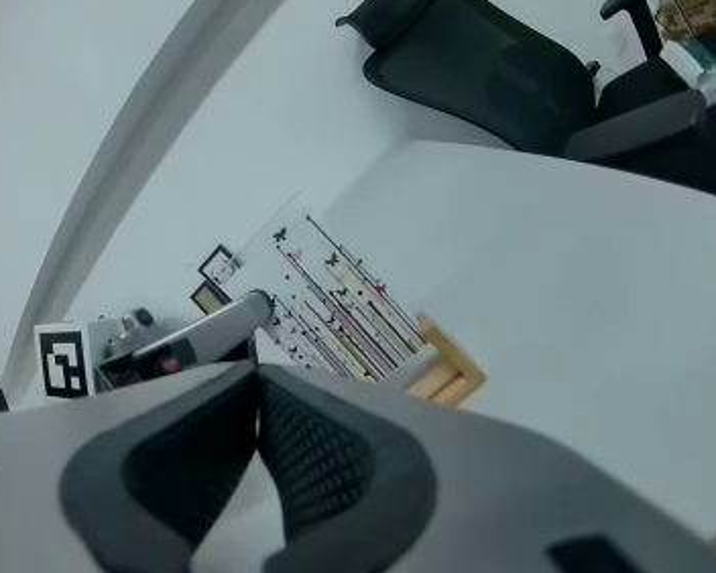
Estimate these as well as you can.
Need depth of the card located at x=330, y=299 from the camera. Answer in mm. 227 mm
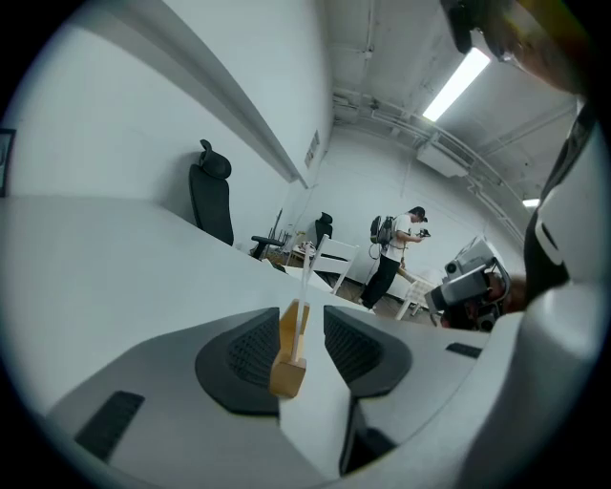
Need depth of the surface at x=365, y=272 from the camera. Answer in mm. 2638 mm
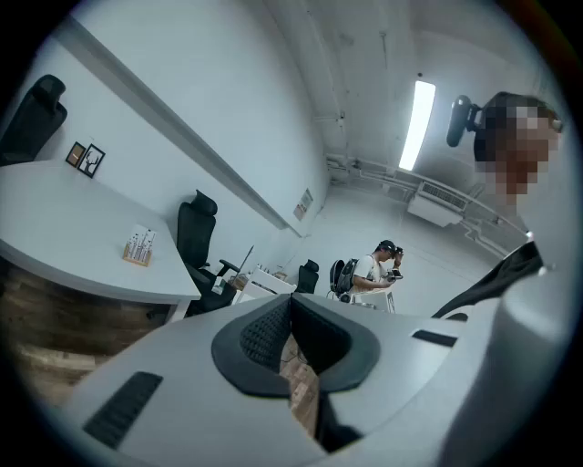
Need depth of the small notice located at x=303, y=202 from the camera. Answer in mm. 2445 mm
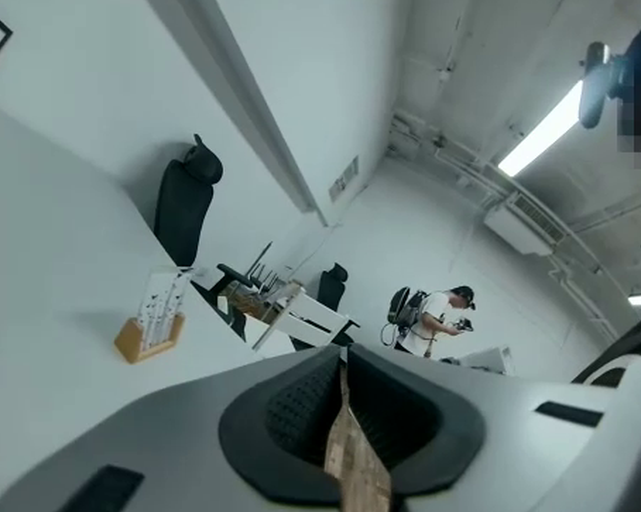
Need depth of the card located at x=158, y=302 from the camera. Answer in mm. 276 mm
